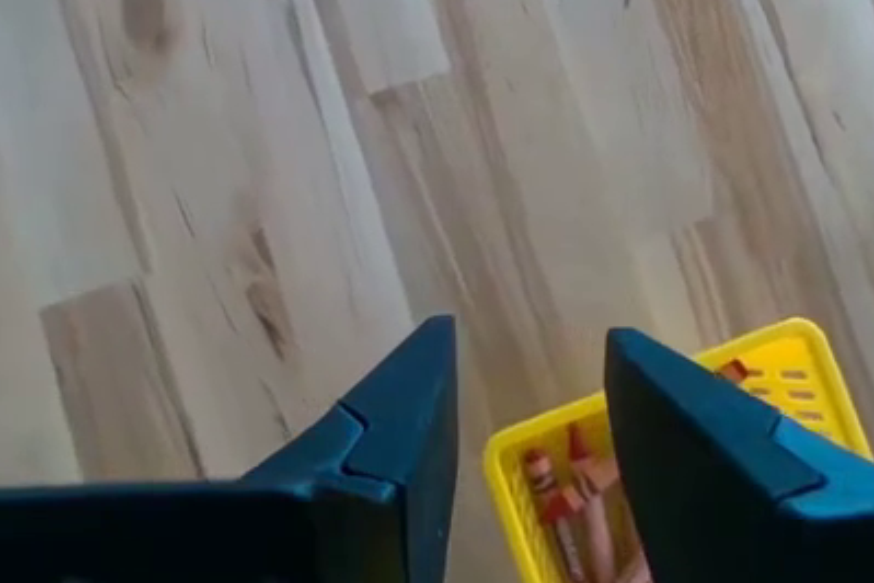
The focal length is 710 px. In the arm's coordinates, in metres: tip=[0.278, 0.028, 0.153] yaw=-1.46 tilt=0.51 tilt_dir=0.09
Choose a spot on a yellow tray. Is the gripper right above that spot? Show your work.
Yellow tray: pixel (783, 351)
Going straight down, the gripper lands at: (506, 342)
Gap right in the image: about 0.086 m
Gap up in the image: about -0.003 m
Image right, in the arm's axes = (cos(yaw), sin(yaw)) = (cos(-1.46), sin(-1.46)) = (0.111, -0.994)
Image up, in the arm's axes = (-sin(yaw), cos(yaw)) = (0.994, 0.111)
Move = gap right * image right + gap up * image up = 0.086 * (0.111, -0.994) + (-0.003) * (0.994, 0.111) = (0.007, -0.086) m
Target = tip + move = (0.278, 0.028) + (0.007, -0.086) = (0.285, -0.058) m
Distance to move = sqrt(0.007^2 + (-0.086)^2) = 0.086 m
Lined up (within 0.02 m)? 0.086 >= 0.02, so no
